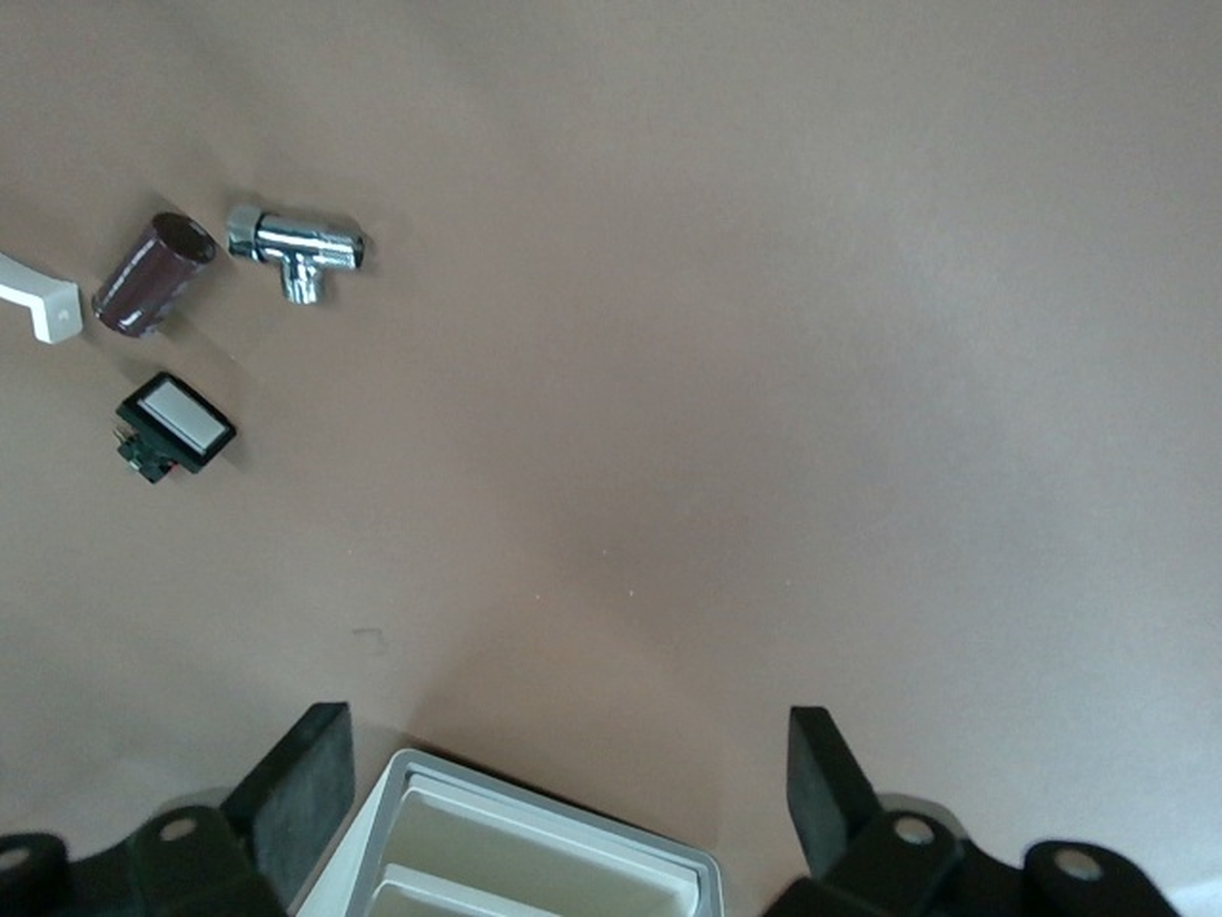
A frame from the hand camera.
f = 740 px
Straight-line distance, the chrome fitting @ (296, 245) to the brown cylinder @ (153, 274): seventy-two millimetres.
Judging by eye, the chrome fitting is three hundred thirty-nine millimetres from the camera.
End to end, the brown cylinder spans about sixty-eight millimetres.
